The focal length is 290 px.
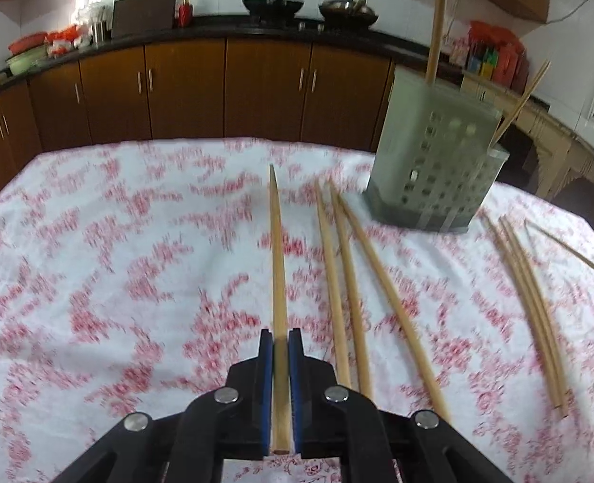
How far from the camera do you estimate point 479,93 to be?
103.7cm

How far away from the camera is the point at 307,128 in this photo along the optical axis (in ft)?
4.550

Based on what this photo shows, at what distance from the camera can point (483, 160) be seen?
0.227 m

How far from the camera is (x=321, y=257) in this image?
0.769ft

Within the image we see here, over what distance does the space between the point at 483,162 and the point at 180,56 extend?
1.320 metres

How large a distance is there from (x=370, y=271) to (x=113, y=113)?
4.986ft

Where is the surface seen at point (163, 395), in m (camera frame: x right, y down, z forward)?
(-0.074, 0.085, 0.135)

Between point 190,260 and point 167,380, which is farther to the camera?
point 190,260

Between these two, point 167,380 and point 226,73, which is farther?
point 226,73

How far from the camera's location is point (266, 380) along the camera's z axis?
8.0cm

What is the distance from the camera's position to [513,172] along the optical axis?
3.568ft

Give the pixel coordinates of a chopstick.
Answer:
(278, 251)

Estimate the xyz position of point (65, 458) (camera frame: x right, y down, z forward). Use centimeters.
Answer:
(-12.8, 11.7, 8.8)

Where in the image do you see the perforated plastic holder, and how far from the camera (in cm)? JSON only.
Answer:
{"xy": [434, 165], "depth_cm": 23.5}

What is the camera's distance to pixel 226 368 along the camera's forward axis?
0.155 metres

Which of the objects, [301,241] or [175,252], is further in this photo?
[301,241]

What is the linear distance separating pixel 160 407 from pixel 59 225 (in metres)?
0.215

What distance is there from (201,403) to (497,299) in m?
0.271

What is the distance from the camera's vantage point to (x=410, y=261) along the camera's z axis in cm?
24.6

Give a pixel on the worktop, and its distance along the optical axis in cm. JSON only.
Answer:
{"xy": [101, 260], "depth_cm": 19.7}
